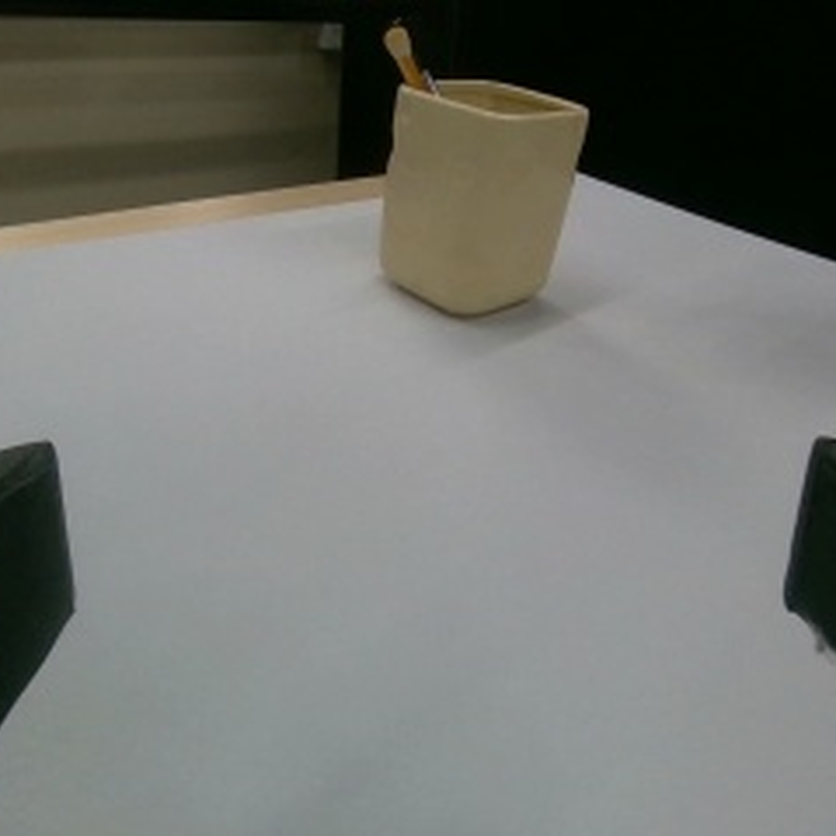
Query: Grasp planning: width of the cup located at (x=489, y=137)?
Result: 9.7 centimeters.
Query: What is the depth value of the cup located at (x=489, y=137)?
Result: 36.5 centimeters.
